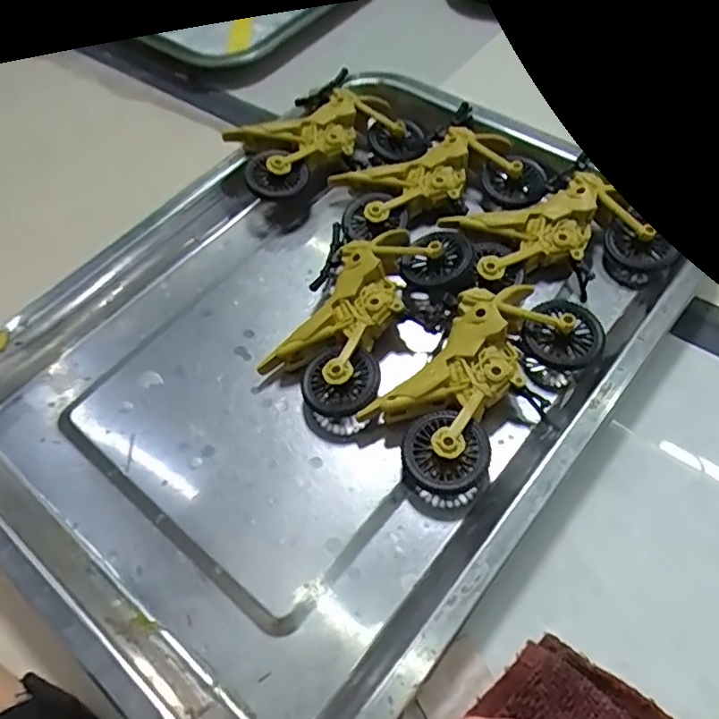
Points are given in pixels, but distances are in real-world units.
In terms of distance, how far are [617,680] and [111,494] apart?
22.1 cm

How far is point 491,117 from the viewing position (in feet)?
1.274

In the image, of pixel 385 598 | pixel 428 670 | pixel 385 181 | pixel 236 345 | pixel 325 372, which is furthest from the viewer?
pixel 385 181

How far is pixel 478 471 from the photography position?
260 mm

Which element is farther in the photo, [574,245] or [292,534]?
[574,245]

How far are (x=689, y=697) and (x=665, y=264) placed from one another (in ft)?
0.665

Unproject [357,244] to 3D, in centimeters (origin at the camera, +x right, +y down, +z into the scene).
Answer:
(-0.1, -6.1, 32.3)

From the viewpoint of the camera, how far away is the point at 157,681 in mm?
225

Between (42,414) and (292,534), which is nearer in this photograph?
(292,534)

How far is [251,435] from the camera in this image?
289 millimetres

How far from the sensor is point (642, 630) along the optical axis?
9.24 inches

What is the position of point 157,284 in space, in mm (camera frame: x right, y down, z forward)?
(-113, -42, 342)

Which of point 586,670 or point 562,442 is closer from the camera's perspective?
point 586,670

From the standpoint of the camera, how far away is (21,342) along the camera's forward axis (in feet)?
1.012

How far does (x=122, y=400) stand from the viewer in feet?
0.996

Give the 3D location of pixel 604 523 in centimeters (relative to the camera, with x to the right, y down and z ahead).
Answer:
(10.4, 7.0, 25.8)

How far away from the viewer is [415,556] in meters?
0.257

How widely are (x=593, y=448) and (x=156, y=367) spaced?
0.218 metres

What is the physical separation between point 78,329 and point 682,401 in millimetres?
301

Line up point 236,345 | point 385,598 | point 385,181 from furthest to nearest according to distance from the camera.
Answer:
point 385,181 > point 236,345 > point 385,598

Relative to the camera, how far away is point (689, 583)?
0.792ft

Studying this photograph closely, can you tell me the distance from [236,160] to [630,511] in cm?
29.8

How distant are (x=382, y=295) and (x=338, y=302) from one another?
0.076 feet
